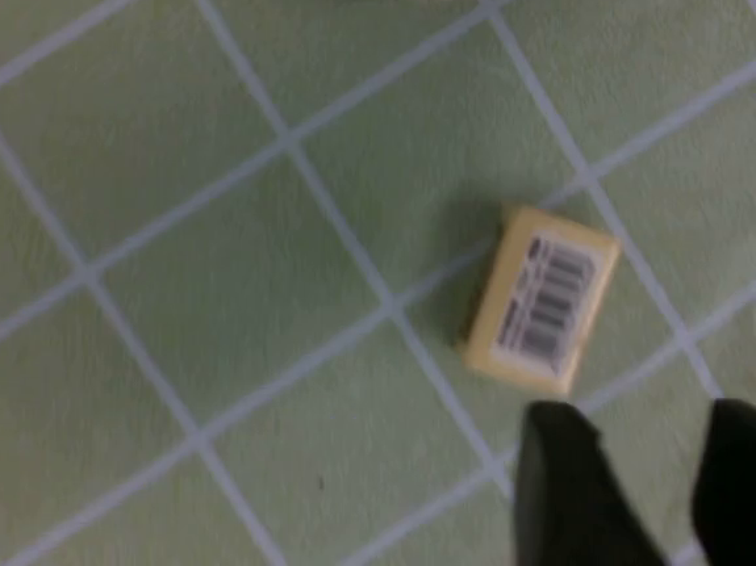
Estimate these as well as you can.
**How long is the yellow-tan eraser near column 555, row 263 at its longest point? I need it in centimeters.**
3.5

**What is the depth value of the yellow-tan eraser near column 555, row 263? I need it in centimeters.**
16.0

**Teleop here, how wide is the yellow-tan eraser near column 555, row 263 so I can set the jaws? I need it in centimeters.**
2.3

